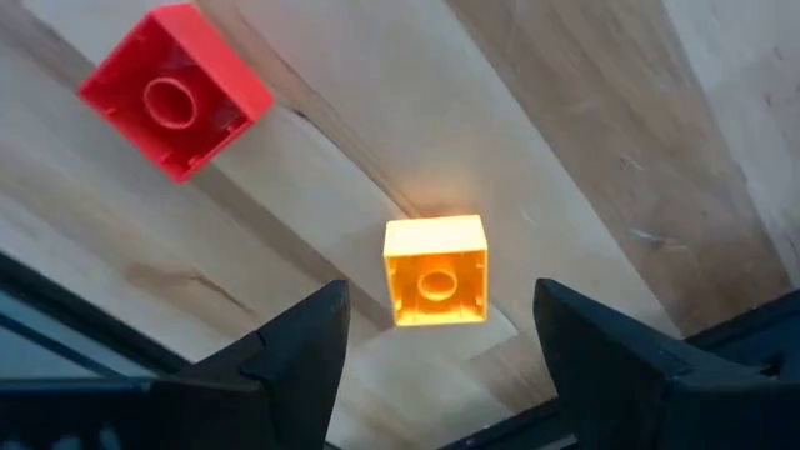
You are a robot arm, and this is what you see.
Query: fingers to the small yellow-orange square block @ x=435, y=286 how far
(Unit: cm) Just the number.
Result: 2.7
Query: fingers to the red square block @ x=175, y=91 how far
(Unit: cm) Just the number.
Result: 9.2
